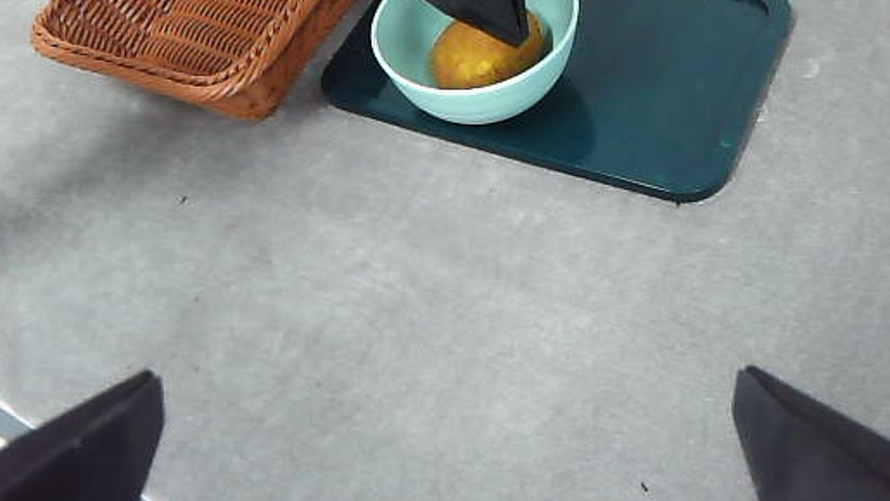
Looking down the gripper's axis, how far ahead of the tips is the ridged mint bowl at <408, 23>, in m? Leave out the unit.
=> 0.377
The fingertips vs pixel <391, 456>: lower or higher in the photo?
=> higher
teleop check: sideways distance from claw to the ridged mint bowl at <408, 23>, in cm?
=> 2.4 left
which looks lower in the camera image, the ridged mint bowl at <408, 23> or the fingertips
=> the fingertips
